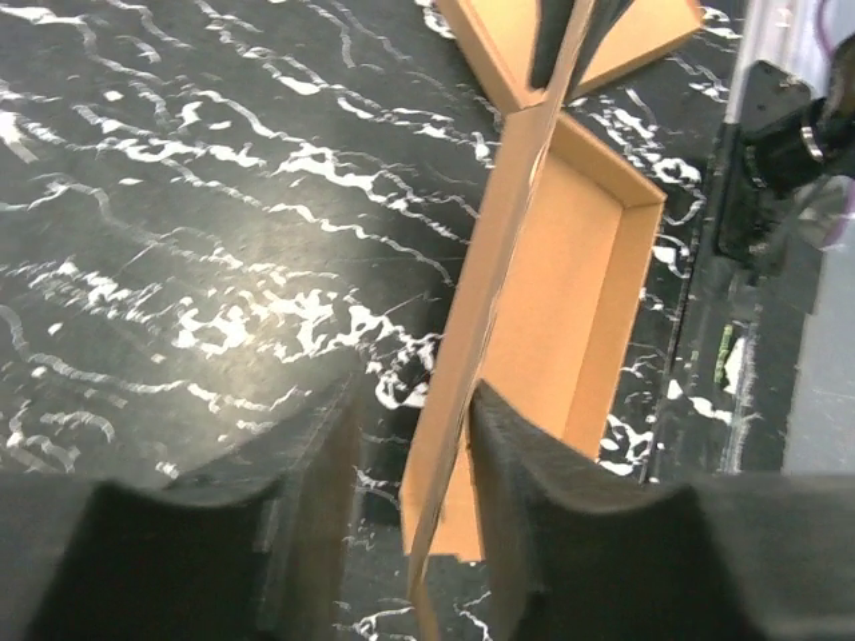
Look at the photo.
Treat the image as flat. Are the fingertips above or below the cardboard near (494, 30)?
Below

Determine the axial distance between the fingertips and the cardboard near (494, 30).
33.4 centimetres

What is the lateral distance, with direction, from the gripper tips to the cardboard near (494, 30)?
Right by 5.6 centimetres

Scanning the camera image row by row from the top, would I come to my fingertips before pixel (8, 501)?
Yes

